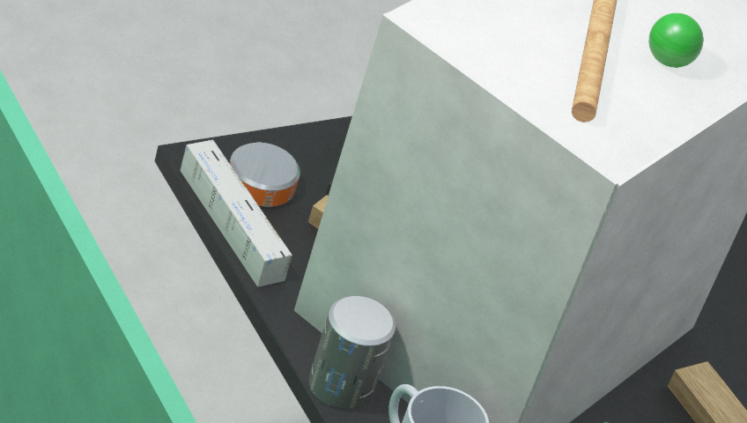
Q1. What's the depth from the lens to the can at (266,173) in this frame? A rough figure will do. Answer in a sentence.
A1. Relative to the camera, the can at (266,173) sits at a depth of 9 ft.

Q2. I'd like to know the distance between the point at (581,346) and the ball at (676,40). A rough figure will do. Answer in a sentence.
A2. The 3D distance between the point at (581,346) and the ball at (676,40) comes to 1 ft.

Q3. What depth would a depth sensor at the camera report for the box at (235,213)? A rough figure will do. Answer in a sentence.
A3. The box at (235,213) lies at roughly 9 ft from the camera.

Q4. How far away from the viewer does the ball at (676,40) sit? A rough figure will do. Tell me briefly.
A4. The ball at (676,40) is at a depth of 8 ft.

